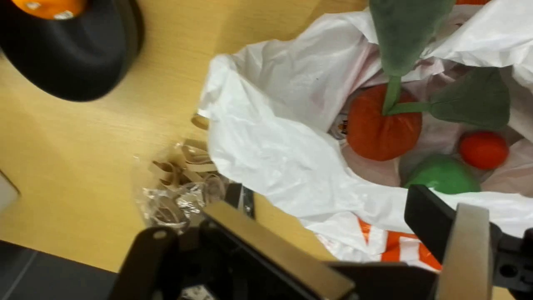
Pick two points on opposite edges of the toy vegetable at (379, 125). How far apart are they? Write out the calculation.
Actual size ~ 8.3 cm
Edges: (351, 102), (409, 150)
Apparent size = sqrt((409 - 351)**2 + (150 - 102)**2) = 75 px
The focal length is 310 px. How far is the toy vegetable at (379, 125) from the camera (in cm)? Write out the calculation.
Depth = focal length * actual size / apparent size = 310 * 8.3 / 75 = 34.3 cm
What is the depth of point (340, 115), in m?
0.38
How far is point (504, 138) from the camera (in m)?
0.34
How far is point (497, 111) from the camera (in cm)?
29.6
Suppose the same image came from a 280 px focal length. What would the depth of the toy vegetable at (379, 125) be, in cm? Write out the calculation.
Depth = focal length * actual size / apparent size = 280 * 8.3 / 75 = 31.0 cm
